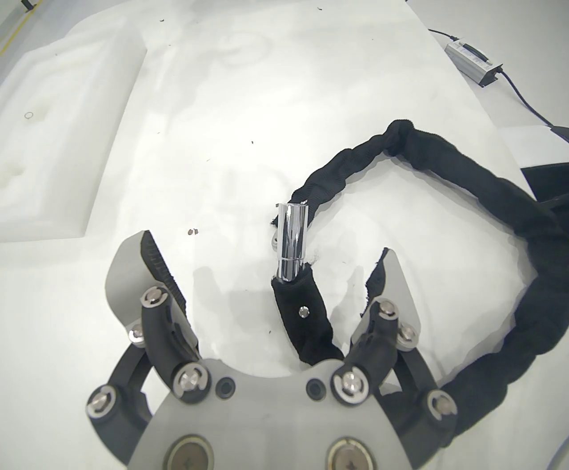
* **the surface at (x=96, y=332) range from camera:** 16.5 cm
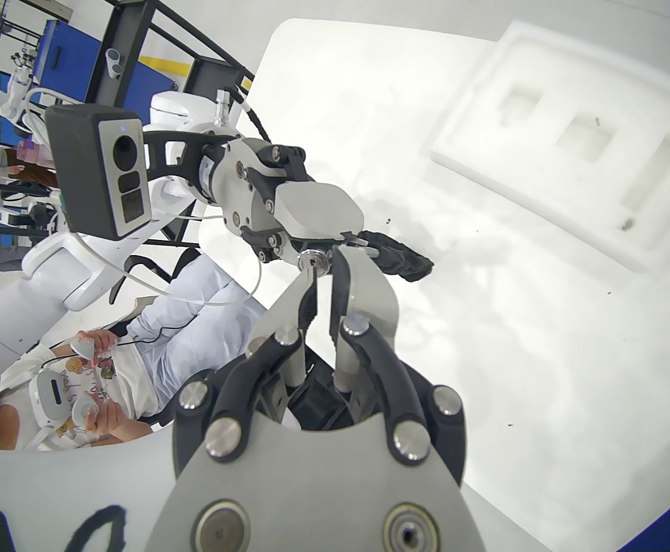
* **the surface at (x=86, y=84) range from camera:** 130.3 cm
